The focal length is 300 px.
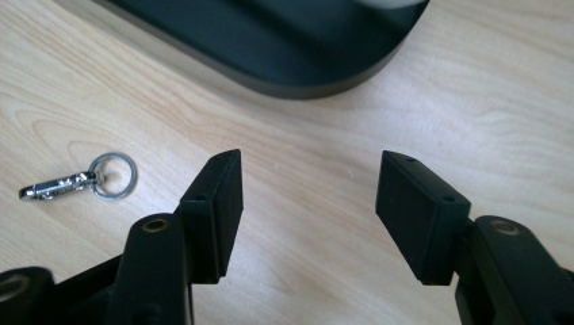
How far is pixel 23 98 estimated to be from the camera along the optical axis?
0.200m

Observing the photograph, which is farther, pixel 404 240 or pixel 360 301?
pixel 360 301

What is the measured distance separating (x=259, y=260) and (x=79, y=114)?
0.154 meters

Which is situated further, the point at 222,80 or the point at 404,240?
the point at 222,80

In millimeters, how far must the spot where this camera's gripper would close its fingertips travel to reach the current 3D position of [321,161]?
72

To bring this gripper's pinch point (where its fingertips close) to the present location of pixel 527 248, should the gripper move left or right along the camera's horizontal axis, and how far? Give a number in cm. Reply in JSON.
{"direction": "right", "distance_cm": 4.1}

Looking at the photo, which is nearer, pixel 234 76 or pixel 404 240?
pixel 404 240

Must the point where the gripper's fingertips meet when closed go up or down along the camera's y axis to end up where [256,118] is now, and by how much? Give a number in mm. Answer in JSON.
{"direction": "up", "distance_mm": 34}

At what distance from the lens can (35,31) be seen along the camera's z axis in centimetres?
20.2

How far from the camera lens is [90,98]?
196mm

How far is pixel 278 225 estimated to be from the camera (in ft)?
0.598

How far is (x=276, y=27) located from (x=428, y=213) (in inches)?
6.16

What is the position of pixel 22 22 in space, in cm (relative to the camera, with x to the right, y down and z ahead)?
(-18.3, -9.7, 20.3)

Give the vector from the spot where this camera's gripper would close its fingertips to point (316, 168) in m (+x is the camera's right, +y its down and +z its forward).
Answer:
(0.010, -0.003, 0.070)

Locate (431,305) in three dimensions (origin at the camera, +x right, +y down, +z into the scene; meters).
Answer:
(0.086, 0.085, 0.173)

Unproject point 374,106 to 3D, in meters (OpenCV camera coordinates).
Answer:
(0.054, -0.035, 0.183)

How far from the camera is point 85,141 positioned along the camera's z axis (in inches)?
7.66

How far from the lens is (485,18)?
0.181 meters

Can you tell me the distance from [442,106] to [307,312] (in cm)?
15.0

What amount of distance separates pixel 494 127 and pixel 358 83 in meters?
0.087

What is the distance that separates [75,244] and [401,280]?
0.208 meters

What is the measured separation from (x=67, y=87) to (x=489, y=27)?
0.277 metres

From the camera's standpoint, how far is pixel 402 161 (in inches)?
3.77

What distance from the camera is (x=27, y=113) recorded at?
0.652 feet

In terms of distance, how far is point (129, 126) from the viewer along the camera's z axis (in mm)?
193
